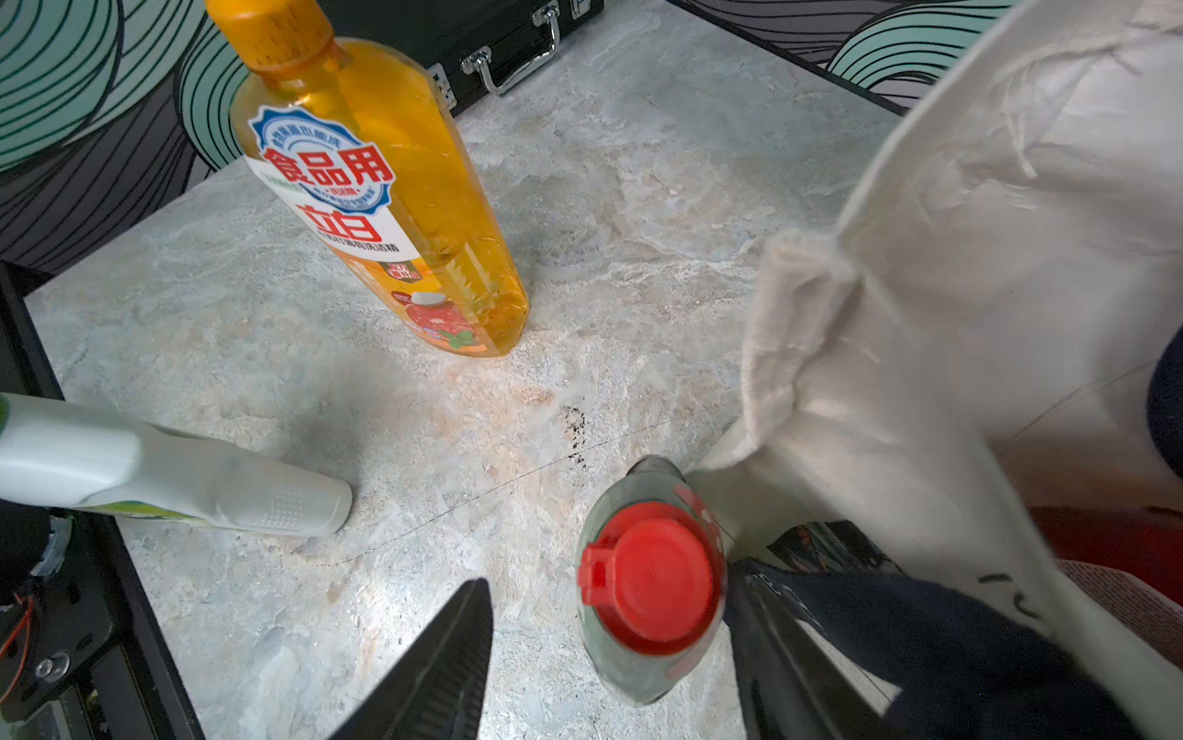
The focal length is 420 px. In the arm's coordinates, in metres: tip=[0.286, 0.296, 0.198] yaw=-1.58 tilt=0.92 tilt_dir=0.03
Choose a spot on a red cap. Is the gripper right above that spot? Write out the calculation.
Red cap: pixel (647, 568)
Going straight down, the gripper lands at: (605, 603)
Offset right in the picture ≈ 0.009 m
Offset up in the picture ≈ 0.006 m
Picture right, in the arm's axes = (cos(yaw), sin(yaw)) = (cos(-1.58), sin(-1.58)) = (-0.009, -1.000)
Picture up, in the arm's axes = (-sin(yaw), cos(yaw)) = (1.000, -0.009)
Move = offset right × picture right + offset up × picture up = 0.009 × (-0.009, -1.000) + 0.006 × (1.000, -0.009) = (0.006, -0.009) m
Target = tip + move = (0.286, 0.296) + (0.006, -0.009) = (0.292, 0.287) m
Length of the move = √(0.006² + (-0.009)²) = 0.011 m
Lined up (within 0.02 m)? 0.011 < 0.02, so yes
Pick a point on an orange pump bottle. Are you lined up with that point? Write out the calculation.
Orange pump bottle: pixel (347, 134)
Going straight down, the gripper lands at: (605, 603)
Offset right in the picture ≈ -0.102 m
Offset up in the picture ≈ 0.150 m
Picture right, in the arm's axes = (cos(yaw), sin(yaw)) = (cos(-1.58), sin(-1.58)) = (-0.009, -1.000)
Picture up, in the arm's axes = (-sin(yaw), cos(yaw)) = (1.000, -0.009)
Move = offset right × picture right + offset up × picture up = -0.102 × (-0.009, -1.000) + 0.150 × (1.000, -0.009) = (0.151, 0.101) m
Target = tip + move = (0.286, 0.296) + (0.151, 0.101) = (0.437, 0.397) m
Length of the move = √(0.151² + 0.101²) = 0.182 m
Lined up (within 0.02 m)? 0.182 ≥ 0.02, so no
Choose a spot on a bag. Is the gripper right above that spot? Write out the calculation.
Bag: pixel (983, 189)
Going straight down, the gripper lands at: (605, 603)
Offset right in the picture ≈ 0.125 m
Offset up in the picture ≈ 0.114 m
Picture right, in the arm's axes = (cos(yaw), sin(yaw)) = (cos(-1.58), sin(-1.58)) = (-0.009, -1.000)
Picture up, in the arm's axes = (-sin(yaw), cos(yaw)) = (1.000, -0.009)
Move = offset right × picture right + offset up × picture up = 0.125 × (-0.009, -1.000) + 0.114 × (1.000, -0.009) = (0.113, -0.126) m
Target = tip + move = (0.286, 0.296) + (0.113, -0.126) = (0.399, 0.170) m
Length of the move = √(0.113² + (-0.126)²) = 0.169 m
Lined up (within 0.02 m)? 0.169 ≥ 0.02, so no
